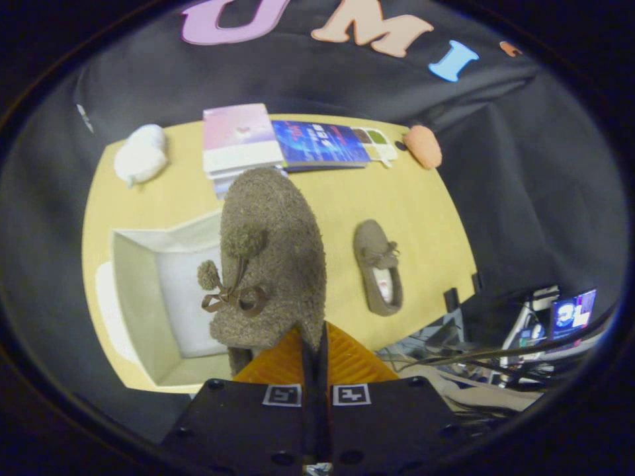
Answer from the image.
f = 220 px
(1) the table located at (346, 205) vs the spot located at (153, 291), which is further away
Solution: table
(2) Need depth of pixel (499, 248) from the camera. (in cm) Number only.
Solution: 95.6
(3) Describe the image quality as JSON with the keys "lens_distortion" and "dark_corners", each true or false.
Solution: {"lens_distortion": true, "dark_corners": true}
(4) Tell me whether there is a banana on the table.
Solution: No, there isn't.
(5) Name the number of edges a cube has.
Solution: A cube has 12 edges.
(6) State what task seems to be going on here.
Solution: A gripper seems to be picking up or placing a pair of brown shoes, perhaps to put them in the open box.
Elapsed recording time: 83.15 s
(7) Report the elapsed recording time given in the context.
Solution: The elapsed recording time is 83.15 s.
